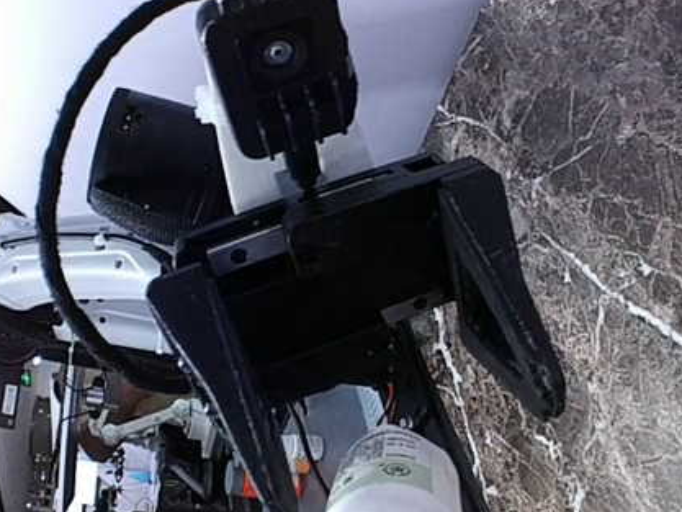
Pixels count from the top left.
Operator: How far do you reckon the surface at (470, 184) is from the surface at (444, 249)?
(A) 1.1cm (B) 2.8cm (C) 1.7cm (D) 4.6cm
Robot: B
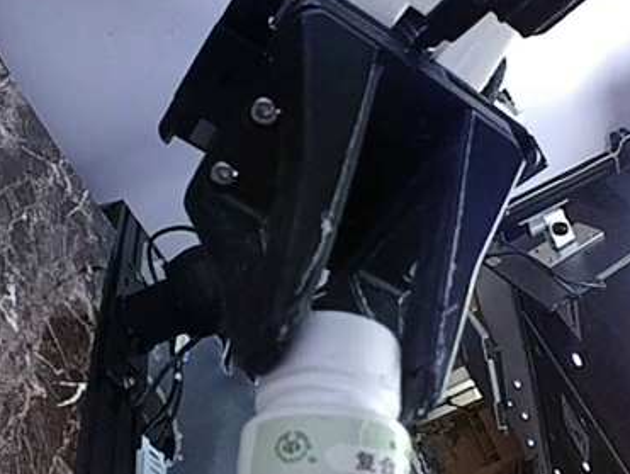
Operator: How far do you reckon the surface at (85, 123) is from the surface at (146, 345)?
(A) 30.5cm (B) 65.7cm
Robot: A
